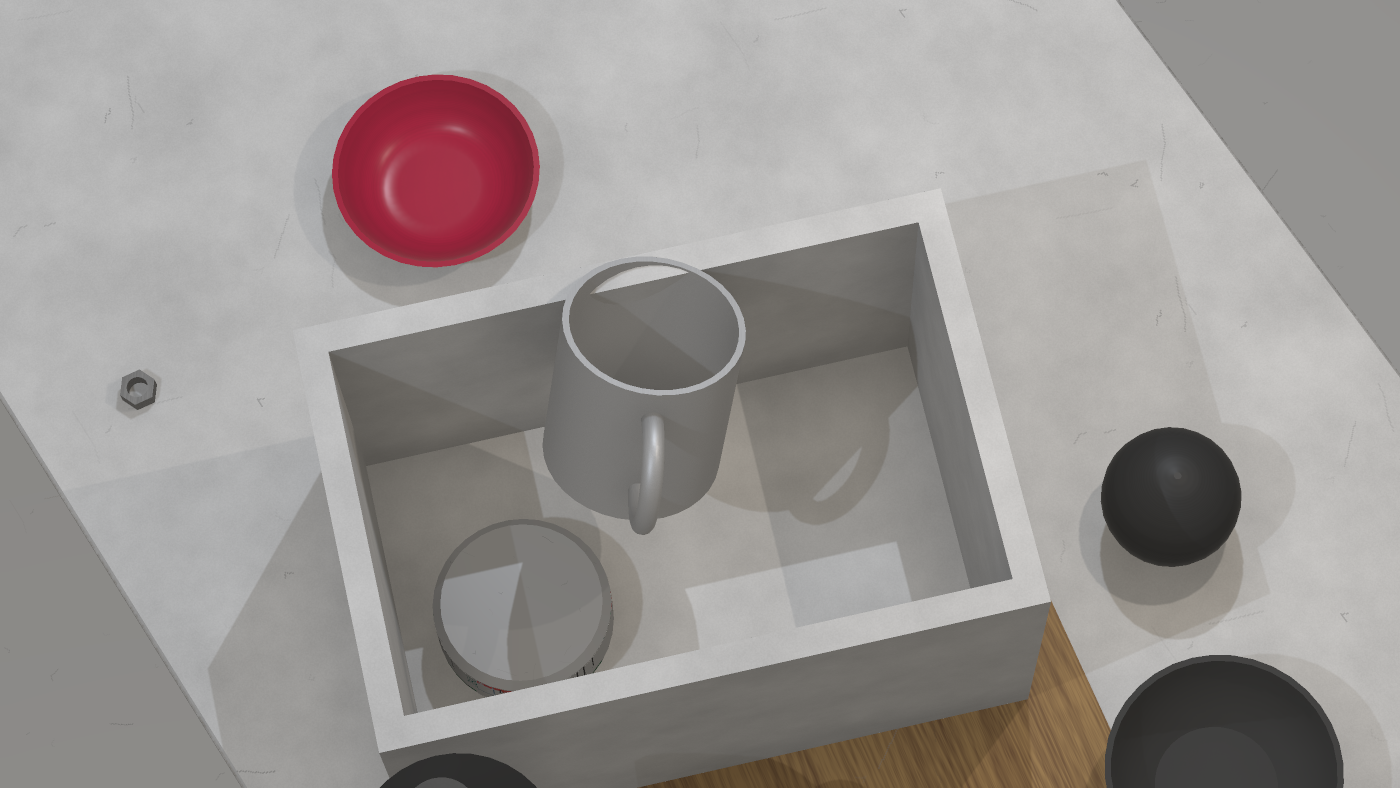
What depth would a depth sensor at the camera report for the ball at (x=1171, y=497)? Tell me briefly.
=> Its depth is about 1.83 m.
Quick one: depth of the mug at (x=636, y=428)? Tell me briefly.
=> Around 1.72 m.
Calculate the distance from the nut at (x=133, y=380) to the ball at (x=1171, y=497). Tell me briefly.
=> About 0.51 m apart.
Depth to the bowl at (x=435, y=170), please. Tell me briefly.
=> About 1.95 m.
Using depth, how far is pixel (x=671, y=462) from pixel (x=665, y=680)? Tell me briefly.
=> I'd say 0.11 m.
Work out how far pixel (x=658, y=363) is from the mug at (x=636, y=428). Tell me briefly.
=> Just about 0.09 m.
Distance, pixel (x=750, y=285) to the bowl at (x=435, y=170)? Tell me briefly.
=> Straight line: 0.24 m.
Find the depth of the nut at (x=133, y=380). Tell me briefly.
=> It's about 1.92 m away.
